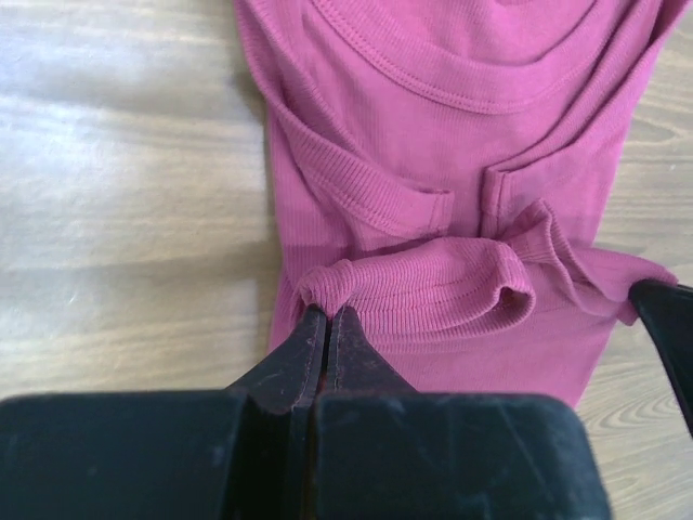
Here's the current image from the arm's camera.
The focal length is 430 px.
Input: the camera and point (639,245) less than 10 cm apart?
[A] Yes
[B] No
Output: [B]
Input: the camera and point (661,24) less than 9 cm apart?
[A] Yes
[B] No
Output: [B]
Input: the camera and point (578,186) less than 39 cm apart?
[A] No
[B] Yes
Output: [B]
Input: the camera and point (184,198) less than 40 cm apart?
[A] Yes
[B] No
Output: [A]
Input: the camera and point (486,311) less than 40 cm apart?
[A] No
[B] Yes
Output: [B]
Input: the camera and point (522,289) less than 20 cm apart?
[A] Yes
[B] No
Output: [A]
